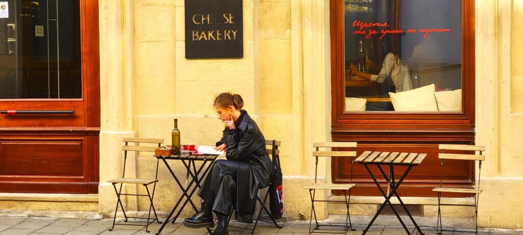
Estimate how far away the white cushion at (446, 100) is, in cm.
773.0
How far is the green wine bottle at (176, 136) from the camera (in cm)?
719.1
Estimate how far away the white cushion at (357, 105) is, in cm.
792.2
